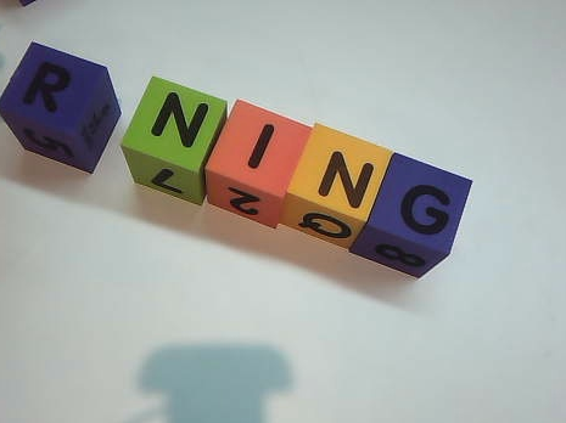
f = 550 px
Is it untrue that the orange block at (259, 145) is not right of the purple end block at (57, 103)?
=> yes
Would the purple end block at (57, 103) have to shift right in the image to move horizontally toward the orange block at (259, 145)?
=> yes
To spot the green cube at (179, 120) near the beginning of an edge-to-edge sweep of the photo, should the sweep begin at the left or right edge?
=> left
